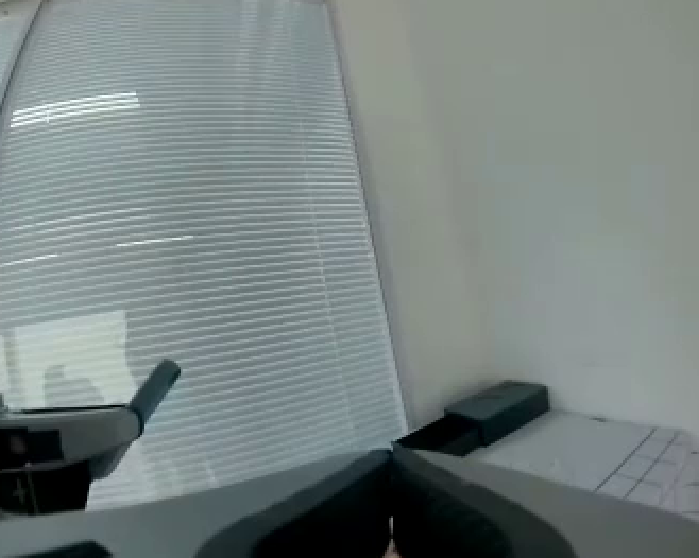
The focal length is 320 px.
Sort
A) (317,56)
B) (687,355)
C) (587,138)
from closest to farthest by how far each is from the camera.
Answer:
1. (687,355)
2. (587,138)
3. (317,56)

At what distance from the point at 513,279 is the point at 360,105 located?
70.9 cm

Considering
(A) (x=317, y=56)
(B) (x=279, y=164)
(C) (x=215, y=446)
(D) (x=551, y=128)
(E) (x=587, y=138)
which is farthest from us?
(A) (x=317, y=56)

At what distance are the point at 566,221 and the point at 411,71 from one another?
0.810 metres

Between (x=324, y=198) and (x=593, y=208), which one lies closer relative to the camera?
(x=593, y=208)

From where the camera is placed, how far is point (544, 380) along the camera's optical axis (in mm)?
700

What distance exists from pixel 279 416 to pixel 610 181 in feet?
3.010

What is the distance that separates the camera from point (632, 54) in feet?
1.304

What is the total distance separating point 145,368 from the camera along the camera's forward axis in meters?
0.694

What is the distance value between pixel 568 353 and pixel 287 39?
1.265 m

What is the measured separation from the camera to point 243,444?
0.724 meters

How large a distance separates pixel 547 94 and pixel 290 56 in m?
0.792

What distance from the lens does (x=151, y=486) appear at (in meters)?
0.640

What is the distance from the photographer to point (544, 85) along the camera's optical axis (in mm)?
600

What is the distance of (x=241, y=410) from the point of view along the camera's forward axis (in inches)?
29.12

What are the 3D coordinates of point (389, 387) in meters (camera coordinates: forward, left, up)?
(0.856, -0.108, -0.302)

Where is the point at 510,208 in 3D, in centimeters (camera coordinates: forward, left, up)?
(76.0, -41.5, 18.8)

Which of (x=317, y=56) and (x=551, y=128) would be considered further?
(x=317, y=56)

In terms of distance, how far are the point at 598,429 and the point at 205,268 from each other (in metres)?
0.972

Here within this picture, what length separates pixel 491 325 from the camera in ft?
2.863

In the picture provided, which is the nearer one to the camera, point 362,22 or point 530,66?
point 530,66

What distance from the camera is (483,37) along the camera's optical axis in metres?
0.743

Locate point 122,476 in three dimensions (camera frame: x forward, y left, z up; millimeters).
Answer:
(625, 561, -459)
